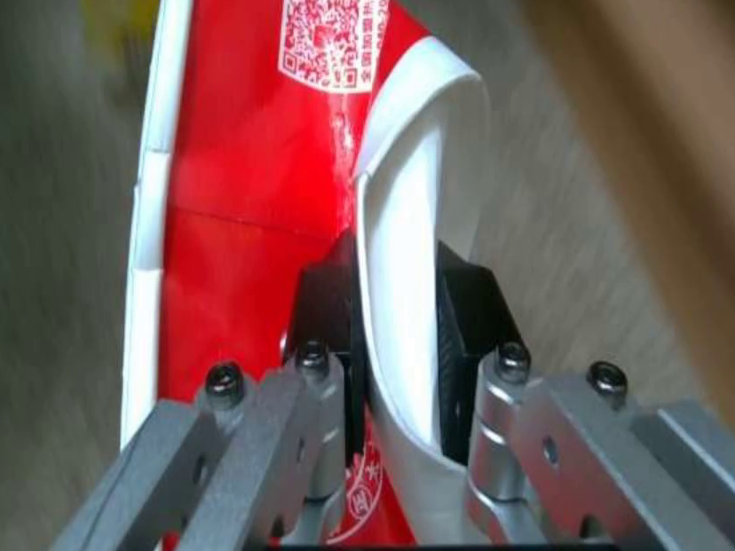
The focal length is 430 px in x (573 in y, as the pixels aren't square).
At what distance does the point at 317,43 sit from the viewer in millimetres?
137

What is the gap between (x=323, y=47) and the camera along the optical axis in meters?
0.137

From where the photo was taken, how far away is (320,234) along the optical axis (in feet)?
0.449

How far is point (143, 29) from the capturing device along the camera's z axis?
0.299m

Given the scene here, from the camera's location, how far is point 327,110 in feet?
0.454

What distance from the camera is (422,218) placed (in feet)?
0.409

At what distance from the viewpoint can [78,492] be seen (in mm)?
211

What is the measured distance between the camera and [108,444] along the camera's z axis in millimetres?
224
